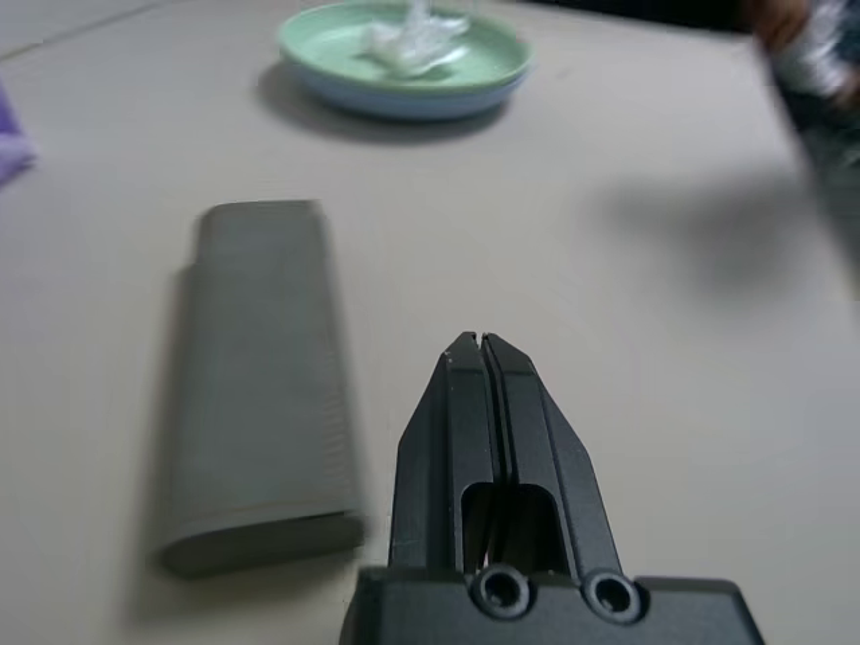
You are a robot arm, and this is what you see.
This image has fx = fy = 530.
To grasp the grey case @ (264, 484), the gripper must open about 5 centimeters.
